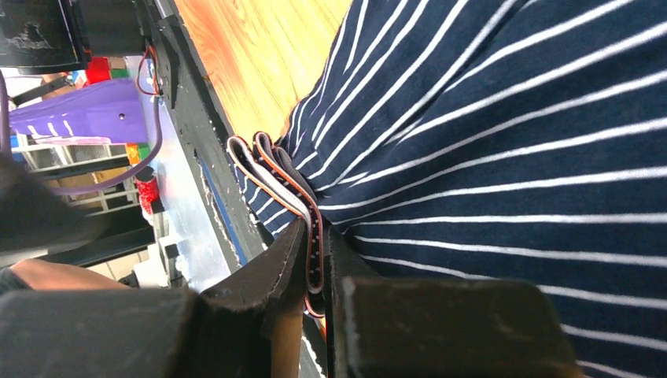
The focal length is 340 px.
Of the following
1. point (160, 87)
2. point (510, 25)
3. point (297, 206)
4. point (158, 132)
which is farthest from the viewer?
point (158, 132)

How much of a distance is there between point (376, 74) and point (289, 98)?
8.2cm

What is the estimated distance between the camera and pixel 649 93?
0.050 m

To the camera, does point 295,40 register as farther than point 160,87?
No

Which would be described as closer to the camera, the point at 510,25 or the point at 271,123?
the point at 510,25

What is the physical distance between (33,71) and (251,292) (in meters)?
0.375

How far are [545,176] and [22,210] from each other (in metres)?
0.201

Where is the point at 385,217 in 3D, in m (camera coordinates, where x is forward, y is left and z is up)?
(0.105, -0.017, -0.009)

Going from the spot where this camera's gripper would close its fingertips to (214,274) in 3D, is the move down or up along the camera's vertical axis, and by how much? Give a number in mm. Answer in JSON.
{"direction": "down", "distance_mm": 93}

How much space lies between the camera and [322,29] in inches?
5.01

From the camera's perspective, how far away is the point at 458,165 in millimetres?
77

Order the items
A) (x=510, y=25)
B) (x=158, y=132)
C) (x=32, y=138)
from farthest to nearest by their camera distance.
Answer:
1. (x=32, y=138)
2. (x=158, y=132)
3. (x=510, y=25)

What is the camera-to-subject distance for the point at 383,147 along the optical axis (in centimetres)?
9.1

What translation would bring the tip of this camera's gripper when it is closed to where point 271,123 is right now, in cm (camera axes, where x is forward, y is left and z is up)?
(3.6, 2.6, 5.3)

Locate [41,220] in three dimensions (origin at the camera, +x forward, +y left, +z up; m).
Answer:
(0.152, 0.132, -0.015)

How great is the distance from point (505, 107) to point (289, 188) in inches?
3.58

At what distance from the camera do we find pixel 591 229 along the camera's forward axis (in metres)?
0.061

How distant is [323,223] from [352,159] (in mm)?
37

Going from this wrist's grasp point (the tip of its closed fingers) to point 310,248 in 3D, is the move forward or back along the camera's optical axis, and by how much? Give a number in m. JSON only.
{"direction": "back", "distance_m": 0.022}

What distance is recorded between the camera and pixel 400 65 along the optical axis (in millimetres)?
80

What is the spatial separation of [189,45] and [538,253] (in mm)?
327

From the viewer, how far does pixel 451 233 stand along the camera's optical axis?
86 millimetres

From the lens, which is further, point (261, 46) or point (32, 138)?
point (32, 138)

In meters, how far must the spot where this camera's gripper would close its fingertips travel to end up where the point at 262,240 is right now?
0.111

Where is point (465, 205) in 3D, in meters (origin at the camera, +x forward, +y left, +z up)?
(0.081, -0.033, -0.005)

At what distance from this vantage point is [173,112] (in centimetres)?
39.1

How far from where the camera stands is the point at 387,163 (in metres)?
0.087
